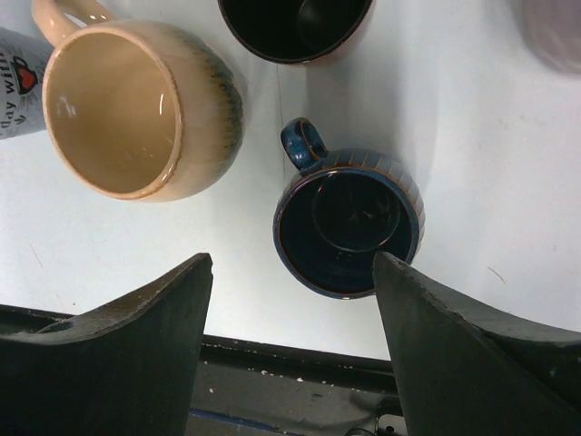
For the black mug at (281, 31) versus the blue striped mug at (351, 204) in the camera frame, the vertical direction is up.
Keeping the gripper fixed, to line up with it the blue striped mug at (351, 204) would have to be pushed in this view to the left.
